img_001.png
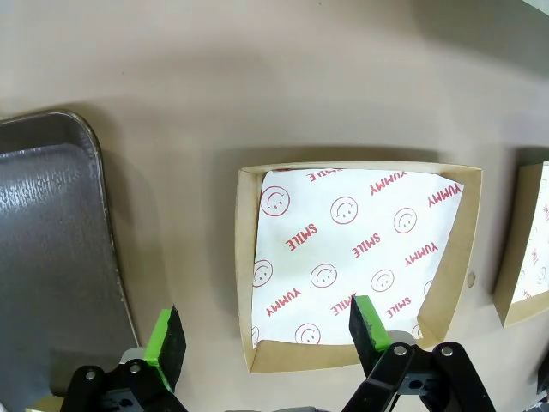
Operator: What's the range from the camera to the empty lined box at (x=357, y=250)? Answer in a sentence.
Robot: It's 194 millimetres away.
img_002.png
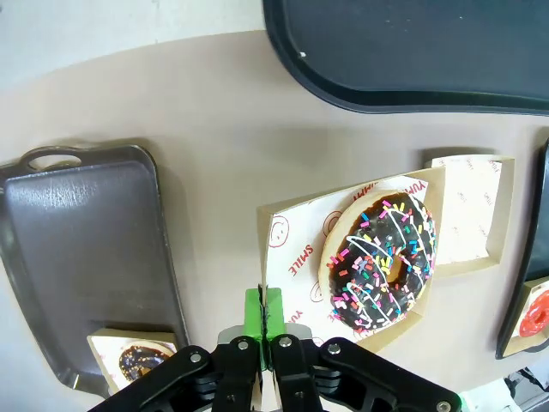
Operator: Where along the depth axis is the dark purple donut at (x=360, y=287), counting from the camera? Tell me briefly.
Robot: Maybe 164 millimetres.
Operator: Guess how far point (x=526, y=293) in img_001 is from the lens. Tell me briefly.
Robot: Close to 224 millimetres.
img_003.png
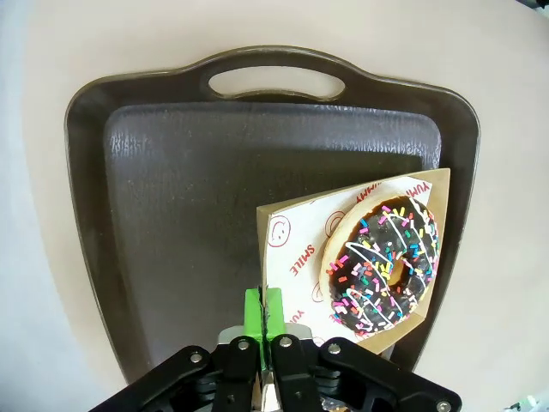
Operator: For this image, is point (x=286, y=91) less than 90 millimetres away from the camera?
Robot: no
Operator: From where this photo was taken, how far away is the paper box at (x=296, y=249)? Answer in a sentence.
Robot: It's 152 millimetres away.
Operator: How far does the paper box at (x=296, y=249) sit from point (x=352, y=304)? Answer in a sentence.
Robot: The distance is about 51 millimetres.
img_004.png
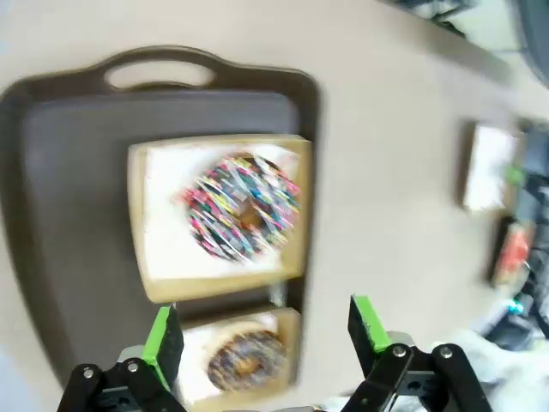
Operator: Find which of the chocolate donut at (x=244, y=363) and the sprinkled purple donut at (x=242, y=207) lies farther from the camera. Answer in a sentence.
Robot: The chocolate donut is farther.
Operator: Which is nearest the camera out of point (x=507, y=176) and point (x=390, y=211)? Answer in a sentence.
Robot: It looks like point (x=390, y=211) is nearer.
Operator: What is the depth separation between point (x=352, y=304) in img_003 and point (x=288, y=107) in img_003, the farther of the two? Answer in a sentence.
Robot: That's about 29 millimetres.
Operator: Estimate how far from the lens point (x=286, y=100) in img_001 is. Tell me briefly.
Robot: Close to 165 millimetres.
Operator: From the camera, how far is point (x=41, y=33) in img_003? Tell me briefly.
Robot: About 168 millimetres from the camera.
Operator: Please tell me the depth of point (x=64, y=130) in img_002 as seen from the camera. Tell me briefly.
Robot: 301 millimetres from the camera.
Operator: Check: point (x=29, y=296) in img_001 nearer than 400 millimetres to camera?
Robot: yes
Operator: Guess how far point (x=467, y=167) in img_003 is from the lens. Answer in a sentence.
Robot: It's 191 millimetres away.
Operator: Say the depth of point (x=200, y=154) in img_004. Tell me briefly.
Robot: Looks like 234 millimetres.
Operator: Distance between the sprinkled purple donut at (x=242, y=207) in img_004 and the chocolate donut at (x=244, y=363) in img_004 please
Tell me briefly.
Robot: Somewhere around 178 millimetres.
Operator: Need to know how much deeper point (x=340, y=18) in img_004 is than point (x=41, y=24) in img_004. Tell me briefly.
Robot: Roughly 98 millimetres farther from the camera.
